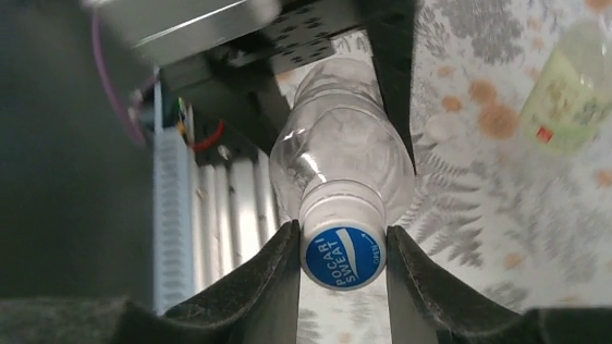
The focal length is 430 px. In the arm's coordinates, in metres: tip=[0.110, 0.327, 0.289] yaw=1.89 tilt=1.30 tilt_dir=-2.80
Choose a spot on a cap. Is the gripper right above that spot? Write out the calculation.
Cap: at (343, 255)
Where the gripper would land: (369, 320)
Error right in the image ≈ 0.003 m
Error up in the image ≈ -0.017 m (as if seen from straight overhead; perspective puts the point's pixel above the landing spot)
Image right, in the arm's axes = (cos(yaw), sin(yaw)) = (cos(1.89), sin(1.89)) = (-0.314, 0.949)
Image up, in the arm's axes = (-sin(yaw), cos(yaw)) = (-0.949, -0.314)
Move = error right × image right + error up × image up = 0.003 × (-0.314, 0.949) + (-0.017) × (-0.949, -0.314) = (0.015, 0.008) m
Target = tip + move = (0.110, 0.327) + (0.015, 0.008) = (0.125, 0.335) m
Distance to move = √(0.015² + 0.008²) = 0.017 m
Lined up (within 0.02 m)? 0.017 < 0.02, so yes
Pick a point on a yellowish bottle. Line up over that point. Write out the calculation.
Yellowish bottle: at (583, 82)
Where the gripper would land: (369, 320)
Error right in the image ≈ 0.154 m
Error up in the image ≈ 0.138 m
Image right, in the arm's axes = (cos(yaw), sin(yaw)) = (cos(1.89), sin(1.89)) = (-0.314, 0.949)
Image up, in the arm's axes = (-sin(yaw), cos(yaw)) = (-0.949, -0.314)
Move = error right × image right + error up × image up = 0.154 × (-0.314, 0.949) + 0.138 × (-0.949, -0.314) = (-0.179, 0.103) m
Target = tip + move = (0.110, 0.327) + (-0.179, 0.103) = (-0.069, 0.430) m
Distance to move = √((-0.179)² + 0.103²) = 0.207 m
Lined up to begin with (within 0.02 m)? 0.207 ≥ 0.02, so no
